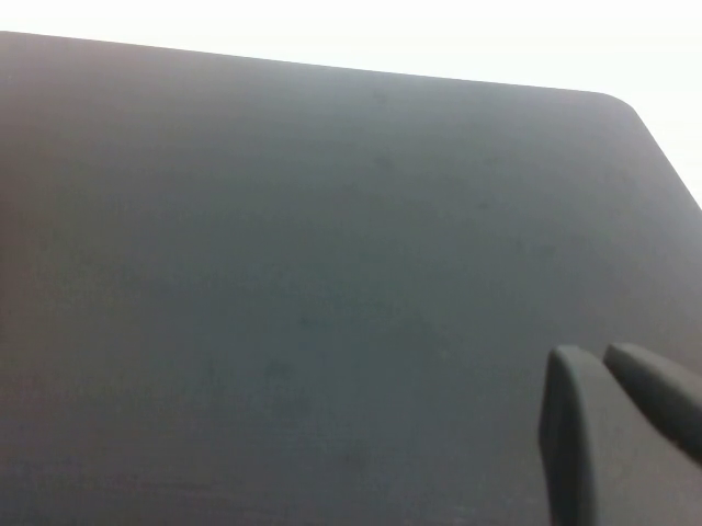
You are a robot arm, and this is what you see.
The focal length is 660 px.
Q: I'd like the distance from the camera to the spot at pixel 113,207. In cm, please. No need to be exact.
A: Approx. 44 centimetres.
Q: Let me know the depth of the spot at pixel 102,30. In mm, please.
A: Approx. 642 millimetres.
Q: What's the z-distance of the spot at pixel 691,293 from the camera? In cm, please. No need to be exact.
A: Approx. 46 centimetres.
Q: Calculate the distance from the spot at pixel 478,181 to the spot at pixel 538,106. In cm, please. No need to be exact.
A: Approx. 17 centimetres.
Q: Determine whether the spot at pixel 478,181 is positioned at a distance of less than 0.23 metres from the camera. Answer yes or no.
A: No.
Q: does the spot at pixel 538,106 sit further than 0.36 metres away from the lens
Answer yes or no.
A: Yes.
